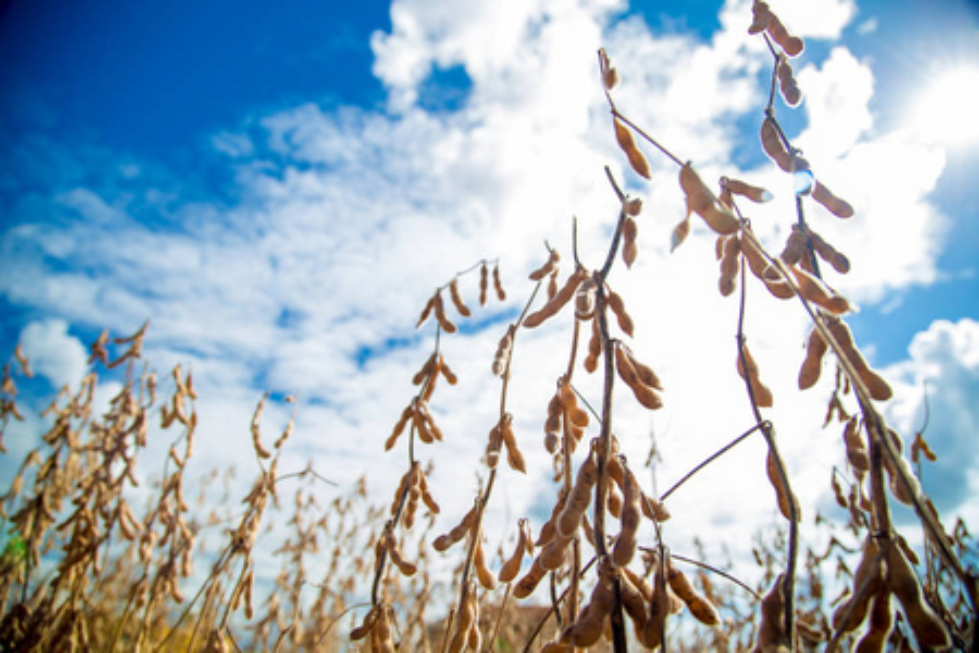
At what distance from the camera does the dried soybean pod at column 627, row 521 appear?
The dried soybean pod at column 627, row 521 sits about 12.6 in away.
